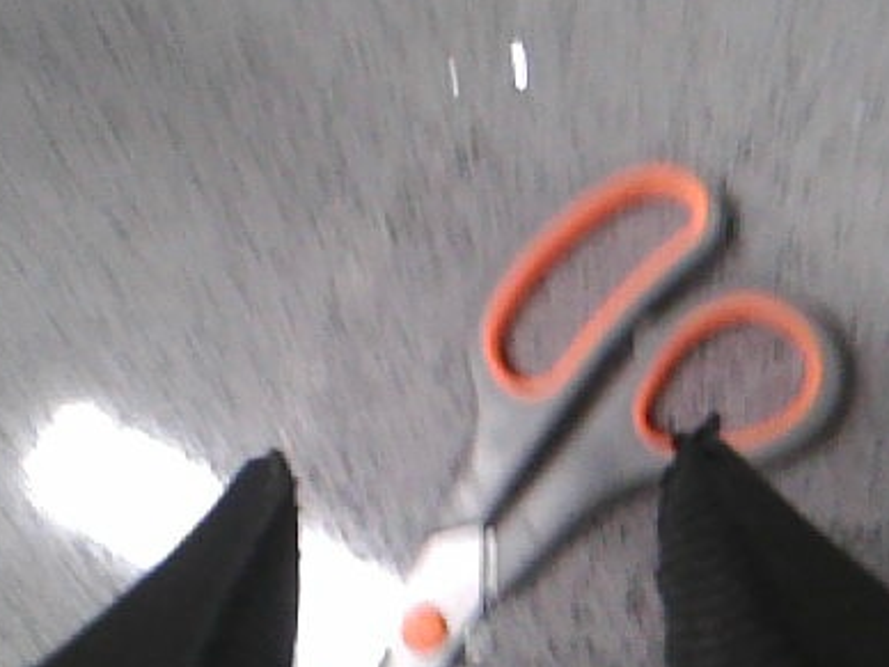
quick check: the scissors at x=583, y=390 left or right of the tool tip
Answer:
right
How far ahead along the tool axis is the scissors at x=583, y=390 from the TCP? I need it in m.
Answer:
about 0.130 m
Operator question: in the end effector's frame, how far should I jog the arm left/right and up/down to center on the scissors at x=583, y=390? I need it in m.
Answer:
0.023 m right; 0.056 m down
